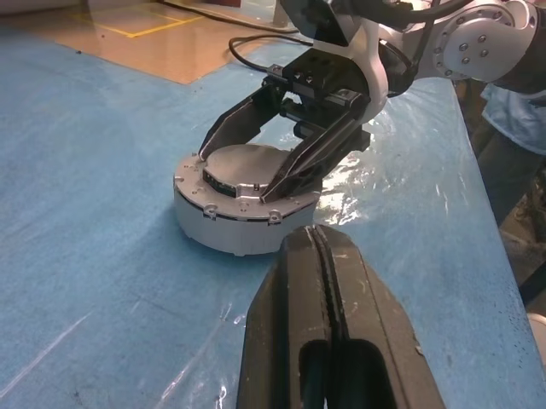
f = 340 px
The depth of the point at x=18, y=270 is 177 mm.
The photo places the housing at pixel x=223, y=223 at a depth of 184 mm.
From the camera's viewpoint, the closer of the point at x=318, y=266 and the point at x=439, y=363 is the point at x=318, y=266.
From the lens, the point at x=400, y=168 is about 339 mm away.
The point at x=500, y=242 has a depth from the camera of 268 mm.
